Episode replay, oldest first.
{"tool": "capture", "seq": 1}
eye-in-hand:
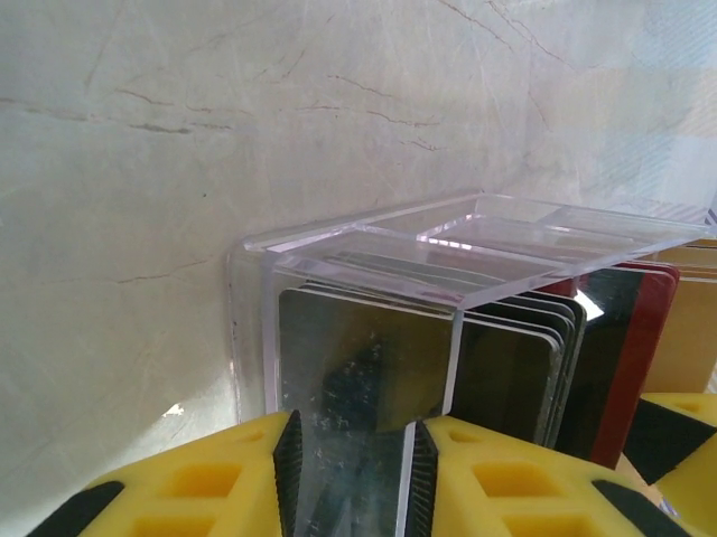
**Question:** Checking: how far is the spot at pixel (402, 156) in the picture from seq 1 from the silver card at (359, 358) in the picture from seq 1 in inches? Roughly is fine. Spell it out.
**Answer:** two inches

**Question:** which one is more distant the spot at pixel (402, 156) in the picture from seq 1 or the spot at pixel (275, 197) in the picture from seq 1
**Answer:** the spot at pixel (402, 156) in the picture from seq 1

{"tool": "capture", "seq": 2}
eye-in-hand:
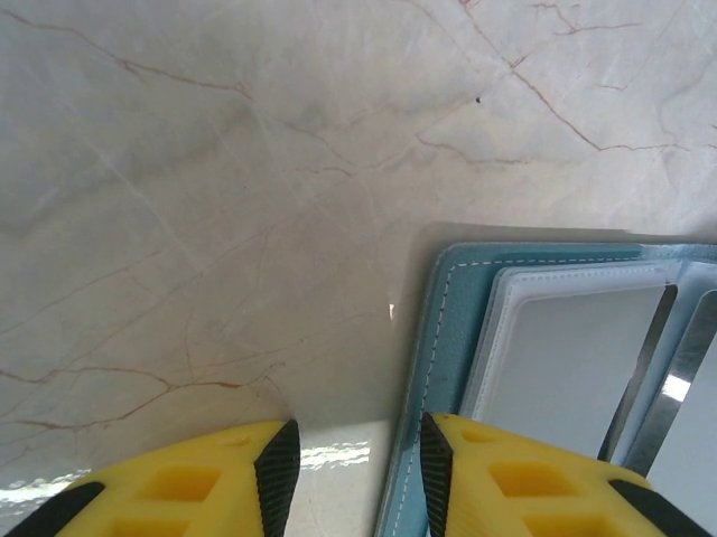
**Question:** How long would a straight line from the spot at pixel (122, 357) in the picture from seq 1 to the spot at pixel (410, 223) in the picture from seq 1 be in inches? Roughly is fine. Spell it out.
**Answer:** three inches

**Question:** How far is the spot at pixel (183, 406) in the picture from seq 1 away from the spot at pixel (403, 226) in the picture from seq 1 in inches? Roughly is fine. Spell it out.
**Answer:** three inches

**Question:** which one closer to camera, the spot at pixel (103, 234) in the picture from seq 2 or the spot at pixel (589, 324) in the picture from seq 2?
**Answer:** the spot at pixel (103, 234) in the picture from seq 2

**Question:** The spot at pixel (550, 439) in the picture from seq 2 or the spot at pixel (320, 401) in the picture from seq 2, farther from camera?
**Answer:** the spot at pixel (550, 439) in the picture from seq 2

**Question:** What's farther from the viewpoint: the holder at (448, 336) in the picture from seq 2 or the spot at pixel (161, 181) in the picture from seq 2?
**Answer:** the holder at (448, 336) in the picture from seq 2

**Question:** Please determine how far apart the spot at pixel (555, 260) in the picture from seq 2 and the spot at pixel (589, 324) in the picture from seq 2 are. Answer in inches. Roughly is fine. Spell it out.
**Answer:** one inch

